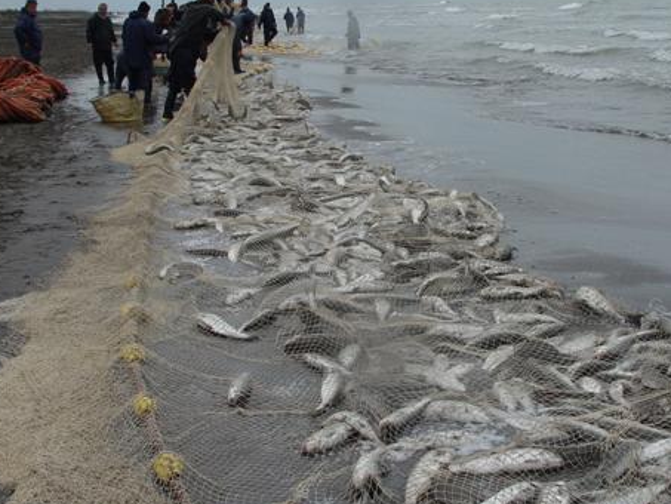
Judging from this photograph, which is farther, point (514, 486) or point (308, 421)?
point (308, 421)

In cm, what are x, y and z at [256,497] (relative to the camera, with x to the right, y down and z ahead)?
(-42, 131, 441)

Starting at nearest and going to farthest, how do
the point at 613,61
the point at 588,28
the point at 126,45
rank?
1. the point at 126,45
2. the point at 613,61
3. the point at 588,28

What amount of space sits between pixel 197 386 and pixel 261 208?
16.4ft

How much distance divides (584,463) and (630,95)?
22.5 meters

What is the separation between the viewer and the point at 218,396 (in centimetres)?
550

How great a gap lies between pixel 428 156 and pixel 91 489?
455 inches

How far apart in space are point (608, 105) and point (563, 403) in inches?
757

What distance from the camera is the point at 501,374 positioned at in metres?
5.78

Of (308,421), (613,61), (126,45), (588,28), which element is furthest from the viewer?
(588,28)

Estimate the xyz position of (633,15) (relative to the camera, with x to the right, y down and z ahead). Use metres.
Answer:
(25.47, -20.23, 68.28)

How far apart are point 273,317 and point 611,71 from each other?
2720 cm

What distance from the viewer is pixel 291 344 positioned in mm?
6187

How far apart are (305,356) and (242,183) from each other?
5723 mm

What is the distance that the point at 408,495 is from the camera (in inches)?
169

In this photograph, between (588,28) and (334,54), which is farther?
(588,28)

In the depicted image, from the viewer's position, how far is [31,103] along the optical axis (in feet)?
56.5

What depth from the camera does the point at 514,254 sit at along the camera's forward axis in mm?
9091

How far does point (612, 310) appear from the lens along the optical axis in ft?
22.7

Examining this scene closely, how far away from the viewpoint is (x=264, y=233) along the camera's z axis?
880 centimetres

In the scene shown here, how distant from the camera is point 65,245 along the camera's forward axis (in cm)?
874

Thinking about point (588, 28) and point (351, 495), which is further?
point (588, 28)

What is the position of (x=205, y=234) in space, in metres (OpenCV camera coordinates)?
(-1.45, -0.19, 9.21)
